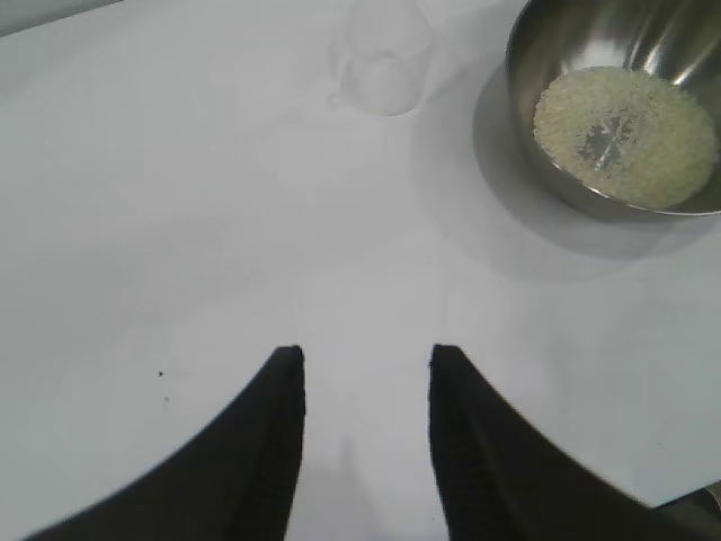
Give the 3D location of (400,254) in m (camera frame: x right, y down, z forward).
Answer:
(0.025, -0.001, 0.450)

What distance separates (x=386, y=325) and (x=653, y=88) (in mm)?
297

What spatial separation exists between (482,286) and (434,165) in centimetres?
10.9

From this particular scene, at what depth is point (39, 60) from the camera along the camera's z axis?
1.696 feet

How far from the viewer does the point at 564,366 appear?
16.44 inches

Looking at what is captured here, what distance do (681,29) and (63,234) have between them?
0.51 m

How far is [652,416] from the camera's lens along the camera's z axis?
1.330 feet

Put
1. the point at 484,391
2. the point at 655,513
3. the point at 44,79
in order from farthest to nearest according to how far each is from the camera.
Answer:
1. the point at 44,79
2. the point at 484,391
3. the point at 655,513

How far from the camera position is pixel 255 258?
0.45m

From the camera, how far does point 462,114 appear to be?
0.49 meters

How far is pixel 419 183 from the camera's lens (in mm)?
470

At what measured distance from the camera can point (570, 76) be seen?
49.0cm

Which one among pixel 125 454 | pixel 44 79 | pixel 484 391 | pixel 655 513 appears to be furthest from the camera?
pixel 44 79

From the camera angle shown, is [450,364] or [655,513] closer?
[655,513]

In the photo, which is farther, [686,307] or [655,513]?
[686,307]

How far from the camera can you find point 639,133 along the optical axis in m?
0.47

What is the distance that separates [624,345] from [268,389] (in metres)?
0.38

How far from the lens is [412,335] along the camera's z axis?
42.7cm

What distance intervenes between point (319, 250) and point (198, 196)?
109 millimetres

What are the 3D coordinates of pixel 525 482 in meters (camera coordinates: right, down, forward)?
(0.020, 0.029, 0.073)

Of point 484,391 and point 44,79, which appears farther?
point 44,79

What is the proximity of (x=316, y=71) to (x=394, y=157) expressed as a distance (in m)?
0.11

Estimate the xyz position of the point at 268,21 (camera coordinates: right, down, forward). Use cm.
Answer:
(-9.0, -21.1, 52.9)
